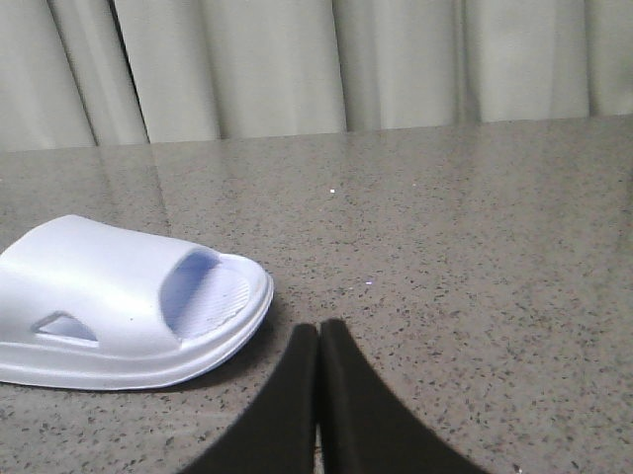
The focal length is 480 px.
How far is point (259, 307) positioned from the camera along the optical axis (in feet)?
0.77

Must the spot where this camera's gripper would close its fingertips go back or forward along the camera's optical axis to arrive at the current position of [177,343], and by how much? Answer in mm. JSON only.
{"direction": "forward", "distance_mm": 100}

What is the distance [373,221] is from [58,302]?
0.22 m

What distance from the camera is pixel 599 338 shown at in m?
0.23

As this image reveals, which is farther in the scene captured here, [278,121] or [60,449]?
[278,121]

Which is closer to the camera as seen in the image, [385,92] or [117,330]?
[117,330]

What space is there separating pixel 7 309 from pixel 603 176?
0.44 m

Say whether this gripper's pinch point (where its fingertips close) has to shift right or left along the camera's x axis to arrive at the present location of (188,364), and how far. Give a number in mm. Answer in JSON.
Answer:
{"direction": "left", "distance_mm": 60}

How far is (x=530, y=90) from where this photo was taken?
588 mm

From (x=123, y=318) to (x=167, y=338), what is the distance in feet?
0.07

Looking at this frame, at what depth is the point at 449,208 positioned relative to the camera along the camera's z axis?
38.2 cm

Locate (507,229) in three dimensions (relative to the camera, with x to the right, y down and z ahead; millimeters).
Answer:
(132, 2, 342)

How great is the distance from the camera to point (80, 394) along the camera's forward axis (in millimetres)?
229

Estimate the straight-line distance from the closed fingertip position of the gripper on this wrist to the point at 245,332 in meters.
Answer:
0.11

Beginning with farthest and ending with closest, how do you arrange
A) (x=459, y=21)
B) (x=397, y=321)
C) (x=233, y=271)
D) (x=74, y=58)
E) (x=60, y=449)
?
(x=74, y=58)
(x=459, y=21)
(x=233, y=271)
(x=397, y=321)
(x=60, y=449)

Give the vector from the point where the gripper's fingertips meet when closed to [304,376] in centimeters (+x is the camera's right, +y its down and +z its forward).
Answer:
(-0.4, -0.5, -3.0)

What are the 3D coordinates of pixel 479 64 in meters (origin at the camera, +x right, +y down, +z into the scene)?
(0.193, -0.198, 0.593)

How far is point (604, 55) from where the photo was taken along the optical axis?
581 mm

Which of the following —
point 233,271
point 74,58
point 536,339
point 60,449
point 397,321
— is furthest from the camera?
point 74,58

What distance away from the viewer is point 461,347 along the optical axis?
23.7 centimetres

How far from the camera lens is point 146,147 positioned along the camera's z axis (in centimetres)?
62.9

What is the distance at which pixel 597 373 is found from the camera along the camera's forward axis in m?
0.21

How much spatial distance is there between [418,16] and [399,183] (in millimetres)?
241

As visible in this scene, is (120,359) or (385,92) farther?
(385,92)

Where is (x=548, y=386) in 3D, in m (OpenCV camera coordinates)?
(0.098, 0.069, 0.209)

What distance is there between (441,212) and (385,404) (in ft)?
1.03

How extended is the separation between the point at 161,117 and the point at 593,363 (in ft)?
1.86
